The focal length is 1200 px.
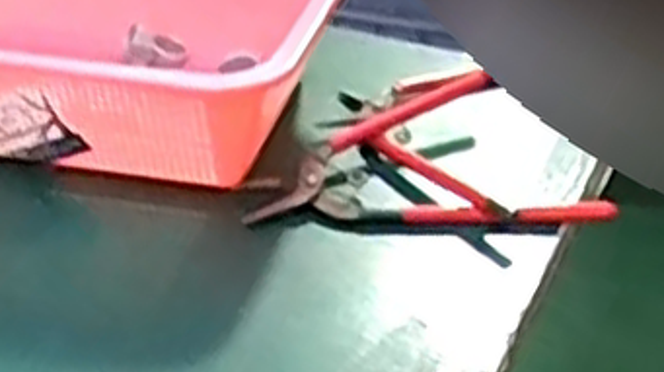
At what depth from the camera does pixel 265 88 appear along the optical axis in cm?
51.8

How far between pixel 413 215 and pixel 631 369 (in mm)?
1167

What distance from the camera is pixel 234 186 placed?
0.558 metres

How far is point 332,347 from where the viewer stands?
48.1 cm

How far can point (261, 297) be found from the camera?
505 millimetres

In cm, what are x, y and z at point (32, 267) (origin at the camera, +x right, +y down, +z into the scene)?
(-12.9, 3.5, 51.8)

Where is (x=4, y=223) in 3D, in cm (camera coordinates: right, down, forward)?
(-14.8, 1.7, 54.6)

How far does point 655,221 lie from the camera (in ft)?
5.194

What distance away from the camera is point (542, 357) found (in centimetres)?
163.7

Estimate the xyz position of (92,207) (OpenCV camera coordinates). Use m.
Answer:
(-0.111, 0.010, 0.559)

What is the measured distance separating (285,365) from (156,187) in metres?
0.134

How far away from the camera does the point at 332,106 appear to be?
2.079ft

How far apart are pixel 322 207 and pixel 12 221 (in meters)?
0.140

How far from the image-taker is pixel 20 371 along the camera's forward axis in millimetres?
461

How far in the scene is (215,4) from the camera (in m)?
0.655

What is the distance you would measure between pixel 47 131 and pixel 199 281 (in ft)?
0.352
